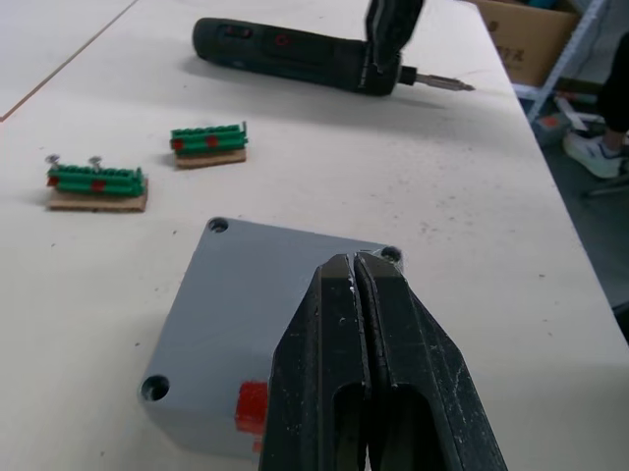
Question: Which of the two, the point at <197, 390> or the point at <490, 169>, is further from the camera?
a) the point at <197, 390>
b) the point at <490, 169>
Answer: b

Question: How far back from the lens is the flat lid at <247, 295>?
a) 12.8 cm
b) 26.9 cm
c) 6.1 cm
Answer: a

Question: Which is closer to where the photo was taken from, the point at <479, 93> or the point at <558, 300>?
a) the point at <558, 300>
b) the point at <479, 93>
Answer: a

